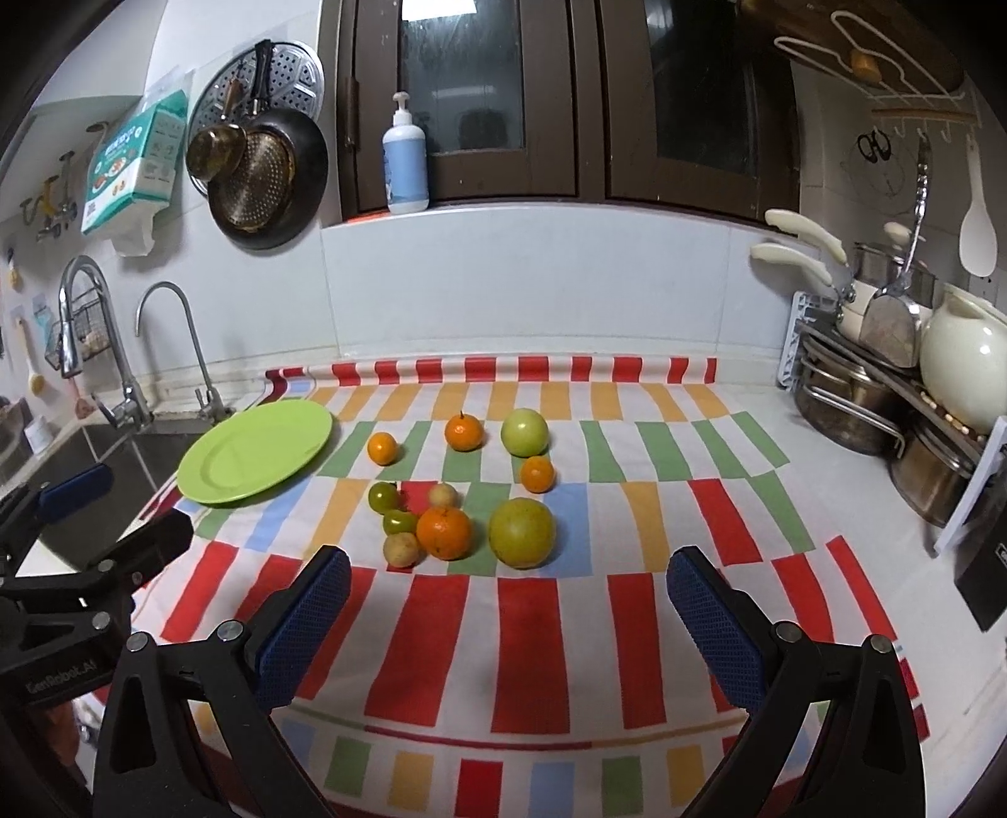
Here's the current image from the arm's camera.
> Consider two claims. First: the green apple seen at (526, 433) is farther from the lens than the yellow-green round fruit seen at (522, 526). Second: the yellow-green round fruit seen at (522, 526) is farther from the lens than the green apple. Which one is wrong, the second claim or the first claim?
the second claim
> Which direction, right or left, would a camera pan that heads away from the green plate seen at (264, 444)?
right
> Is less or more of the green plate seen at (264, 444) found on the photo's right half than on its left half?
less
